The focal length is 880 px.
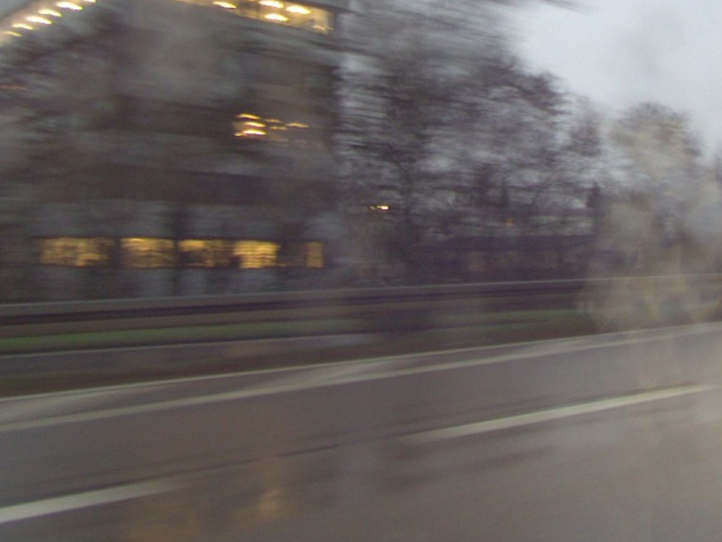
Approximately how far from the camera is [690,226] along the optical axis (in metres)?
47.1

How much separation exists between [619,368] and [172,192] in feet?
80.4

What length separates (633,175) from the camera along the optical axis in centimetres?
4251

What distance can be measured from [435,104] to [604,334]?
21.4 ft

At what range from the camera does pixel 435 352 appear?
10547mm

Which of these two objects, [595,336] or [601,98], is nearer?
[595,336]

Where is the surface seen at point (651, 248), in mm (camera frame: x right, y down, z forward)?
(17704, -1253, 51302)

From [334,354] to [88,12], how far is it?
21.8 ft

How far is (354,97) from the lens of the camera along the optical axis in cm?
1477

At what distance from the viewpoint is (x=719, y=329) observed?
1245cm

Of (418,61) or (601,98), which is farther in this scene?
(601,98)

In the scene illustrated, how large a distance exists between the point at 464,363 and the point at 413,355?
0.78 m

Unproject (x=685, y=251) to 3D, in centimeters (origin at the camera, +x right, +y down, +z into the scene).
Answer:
(1795, -98, 4629)

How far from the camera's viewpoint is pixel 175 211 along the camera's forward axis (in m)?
34.5

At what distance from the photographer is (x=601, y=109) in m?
44.6

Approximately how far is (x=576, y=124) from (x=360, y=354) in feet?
105

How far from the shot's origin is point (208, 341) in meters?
23.6

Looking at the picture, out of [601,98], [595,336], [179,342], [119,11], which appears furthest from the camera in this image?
[601,98]

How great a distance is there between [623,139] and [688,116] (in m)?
3.72

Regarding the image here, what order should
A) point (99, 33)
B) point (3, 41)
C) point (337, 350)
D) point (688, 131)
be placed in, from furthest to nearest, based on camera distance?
point (688, 131), point (3, 41), point (99, 33), point (337, 350)

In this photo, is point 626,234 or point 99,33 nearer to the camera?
point 99,33

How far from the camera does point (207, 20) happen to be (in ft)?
41.2

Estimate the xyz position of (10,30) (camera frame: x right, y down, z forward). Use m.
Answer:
(-11.82, -8.00, 32.04)
